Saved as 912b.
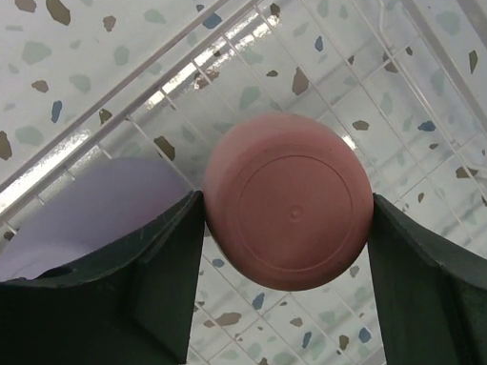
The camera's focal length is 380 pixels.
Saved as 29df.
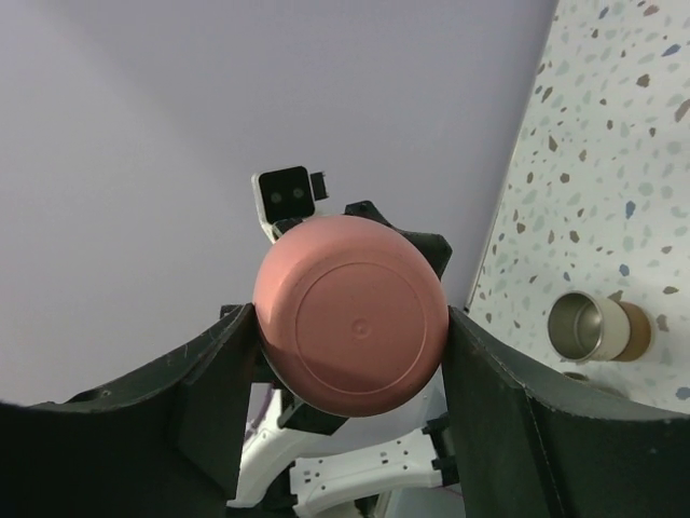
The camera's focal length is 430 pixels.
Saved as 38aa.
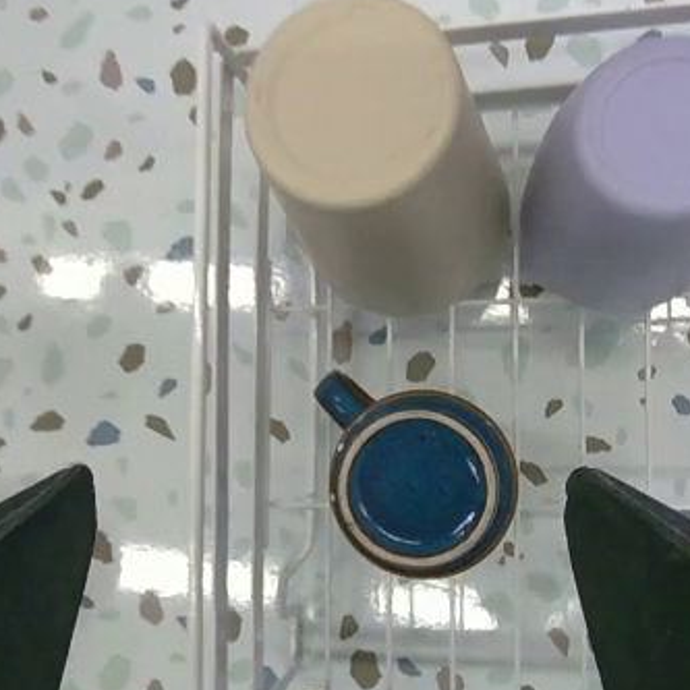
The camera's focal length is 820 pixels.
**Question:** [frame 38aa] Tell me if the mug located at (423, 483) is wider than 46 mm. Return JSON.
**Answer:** {"value": true}

